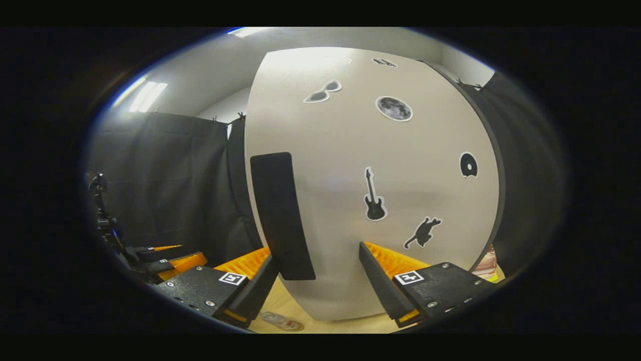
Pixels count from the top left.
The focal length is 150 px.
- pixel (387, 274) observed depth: 8.1 cm.
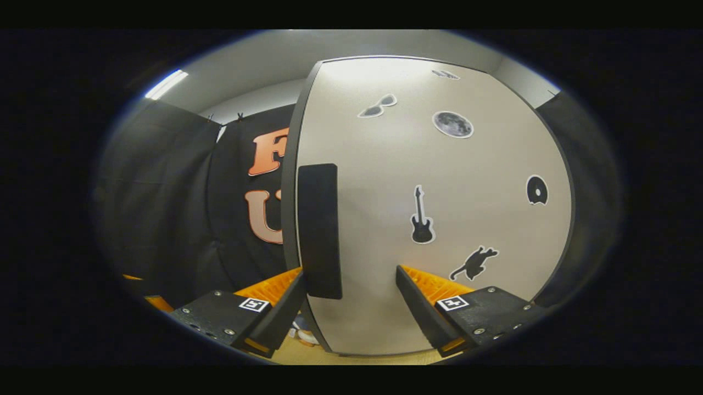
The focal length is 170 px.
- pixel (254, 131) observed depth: 64.4 cm.
